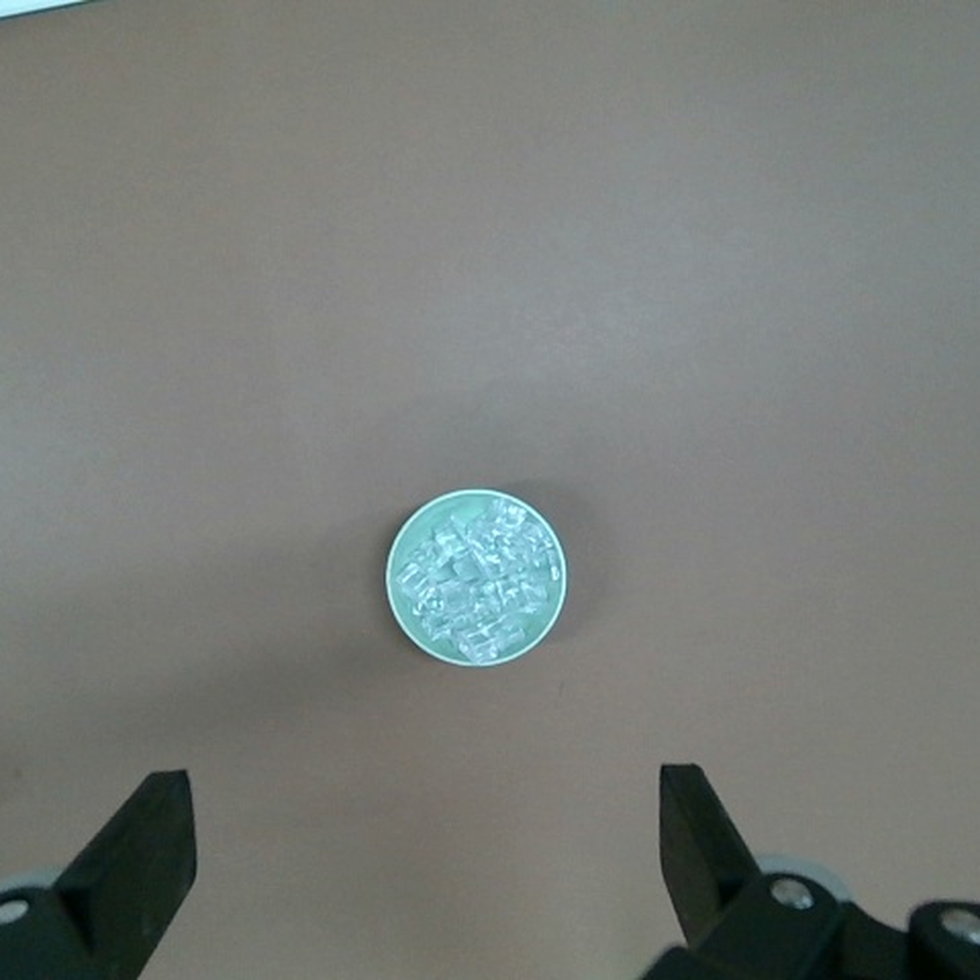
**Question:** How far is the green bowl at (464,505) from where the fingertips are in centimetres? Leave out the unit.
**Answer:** 42.9

